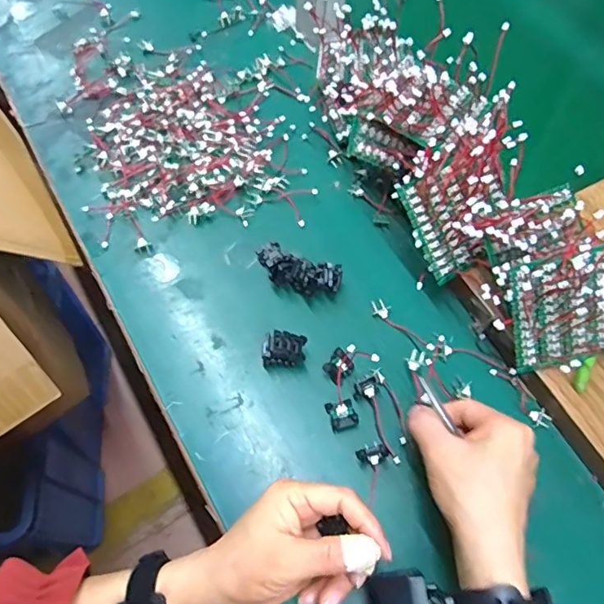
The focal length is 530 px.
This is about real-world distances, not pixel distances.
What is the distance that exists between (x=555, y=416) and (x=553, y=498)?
0.061m

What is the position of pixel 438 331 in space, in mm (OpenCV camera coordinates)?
(112, 25, 439)

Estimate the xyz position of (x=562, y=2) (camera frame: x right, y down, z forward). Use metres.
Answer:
(0.406, -0.464, 0.888)

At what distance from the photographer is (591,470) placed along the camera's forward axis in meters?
0.380

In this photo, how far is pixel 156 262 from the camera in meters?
0.464

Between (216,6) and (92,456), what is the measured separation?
0.838 metres

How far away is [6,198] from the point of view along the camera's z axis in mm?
727

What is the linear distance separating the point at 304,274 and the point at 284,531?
0.680ft

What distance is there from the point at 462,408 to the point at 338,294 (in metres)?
0.145

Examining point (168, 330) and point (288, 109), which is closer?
point (168, 330)

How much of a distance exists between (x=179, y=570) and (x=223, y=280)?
23.7 centimetres

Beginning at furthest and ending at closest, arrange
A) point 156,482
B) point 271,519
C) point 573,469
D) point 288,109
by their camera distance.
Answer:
1. point 156,482
2. point 288,109
3. point 573,469
4. point 271,519

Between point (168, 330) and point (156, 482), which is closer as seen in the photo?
point (168, 330)

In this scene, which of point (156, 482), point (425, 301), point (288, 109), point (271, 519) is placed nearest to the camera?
point (271, 519)

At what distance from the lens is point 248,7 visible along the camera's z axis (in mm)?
621

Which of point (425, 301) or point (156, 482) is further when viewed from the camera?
point (156, 482)

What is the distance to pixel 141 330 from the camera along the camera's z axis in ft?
1.432

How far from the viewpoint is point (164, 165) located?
50.4 cm

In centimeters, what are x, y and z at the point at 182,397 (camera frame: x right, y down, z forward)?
(-9.4, 7.6, 40.9)

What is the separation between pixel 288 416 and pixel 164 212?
0.219 meters

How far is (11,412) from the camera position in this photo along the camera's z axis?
19.75 inches

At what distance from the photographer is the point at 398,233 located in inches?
19.14

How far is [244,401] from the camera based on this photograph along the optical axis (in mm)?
407
